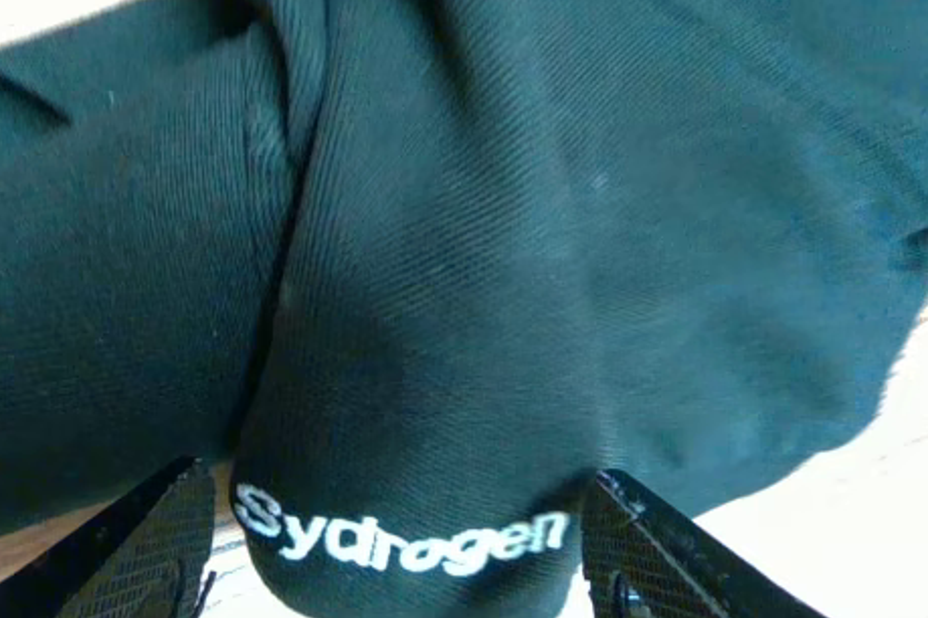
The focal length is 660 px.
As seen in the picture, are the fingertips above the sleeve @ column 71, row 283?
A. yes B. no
B.
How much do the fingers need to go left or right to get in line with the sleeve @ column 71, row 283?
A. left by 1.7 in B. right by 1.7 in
A.
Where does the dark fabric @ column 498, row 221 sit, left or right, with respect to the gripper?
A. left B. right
B.
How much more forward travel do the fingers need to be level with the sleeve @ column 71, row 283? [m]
0.007 m
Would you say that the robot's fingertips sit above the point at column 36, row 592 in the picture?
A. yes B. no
A.
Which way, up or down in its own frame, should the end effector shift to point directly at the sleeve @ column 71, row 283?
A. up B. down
A.
